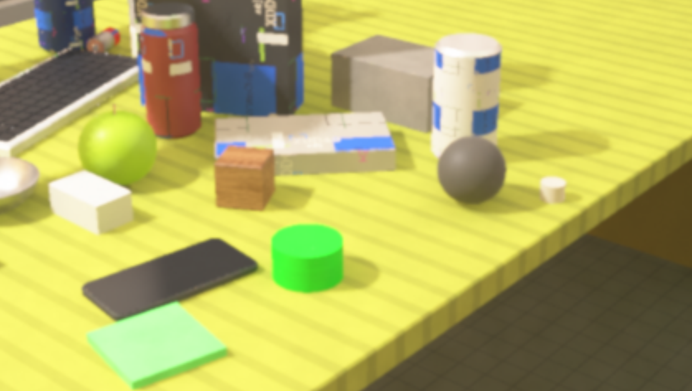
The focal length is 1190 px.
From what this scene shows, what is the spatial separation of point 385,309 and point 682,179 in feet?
4.769

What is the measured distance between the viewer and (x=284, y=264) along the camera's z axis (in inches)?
38.67

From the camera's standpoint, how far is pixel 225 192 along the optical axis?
1120 mm

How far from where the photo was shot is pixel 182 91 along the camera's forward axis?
125.5 centimetres

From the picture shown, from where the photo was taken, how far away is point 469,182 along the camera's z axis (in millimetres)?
1100

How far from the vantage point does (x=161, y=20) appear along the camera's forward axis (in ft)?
4.001

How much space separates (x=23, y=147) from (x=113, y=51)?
329 millimetres

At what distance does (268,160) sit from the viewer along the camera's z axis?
112.4 centimetres

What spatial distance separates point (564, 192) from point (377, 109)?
270 millimetres

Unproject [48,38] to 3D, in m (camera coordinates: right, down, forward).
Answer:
(-0.386, -0.203, 1.528)

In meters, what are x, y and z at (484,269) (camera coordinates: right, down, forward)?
(0.117, 0.063, 1.024)

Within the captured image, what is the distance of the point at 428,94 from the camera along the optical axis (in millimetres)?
1275

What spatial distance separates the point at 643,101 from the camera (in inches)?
54.35

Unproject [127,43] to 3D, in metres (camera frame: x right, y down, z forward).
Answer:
(-0.291, -0.203, 1.578)

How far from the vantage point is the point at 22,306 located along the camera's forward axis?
3.172 ft
